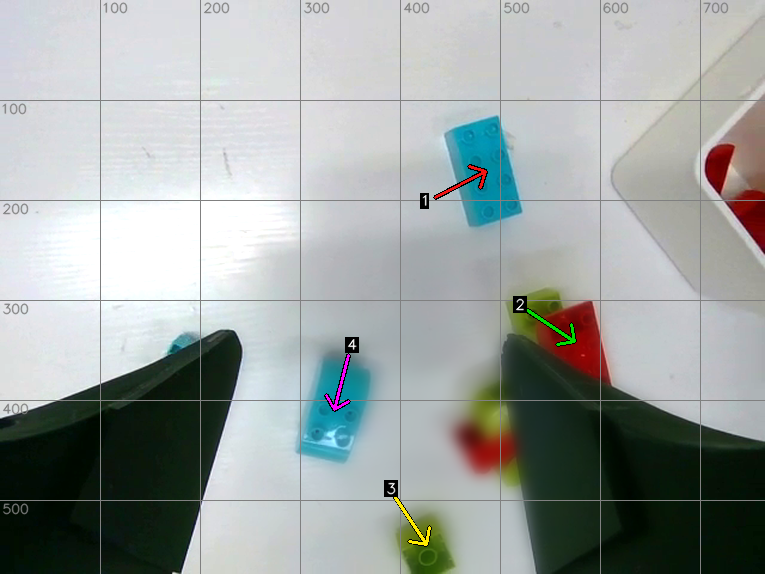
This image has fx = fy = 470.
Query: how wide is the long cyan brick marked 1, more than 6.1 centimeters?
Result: No
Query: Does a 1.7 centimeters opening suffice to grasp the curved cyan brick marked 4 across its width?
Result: No
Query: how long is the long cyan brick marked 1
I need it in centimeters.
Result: 6.3 centimeters
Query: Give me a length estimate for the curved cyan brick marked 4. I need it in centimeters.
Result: 5.9 centimeters
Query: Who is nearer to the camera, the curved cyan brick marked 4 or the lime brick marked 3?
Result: The curved cyan brick
